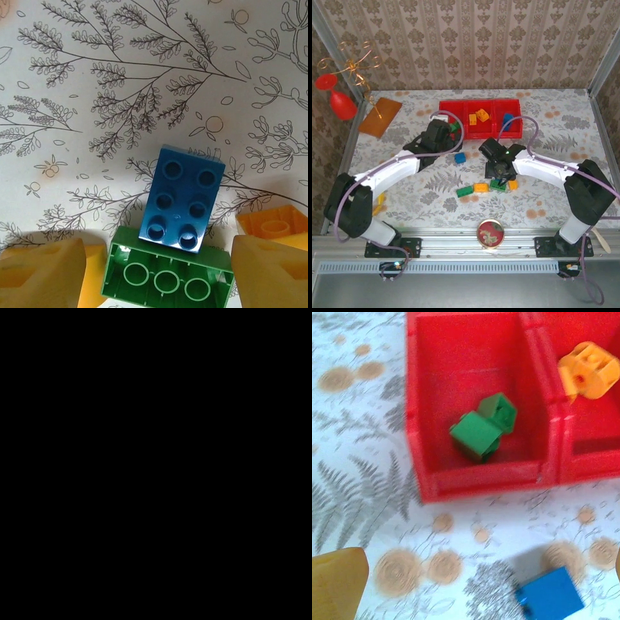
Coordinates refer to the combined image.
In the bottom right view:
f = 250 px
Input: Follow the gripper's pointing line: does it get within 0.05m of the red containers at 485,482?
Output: yes
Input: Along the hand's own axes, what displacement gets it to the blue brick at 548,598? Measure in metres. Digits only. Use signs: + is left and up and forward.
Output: [-0.044, -0.099, 0.056]
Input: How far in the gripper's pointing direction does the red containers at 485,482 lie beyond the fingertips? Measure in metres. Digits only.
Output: 0.120
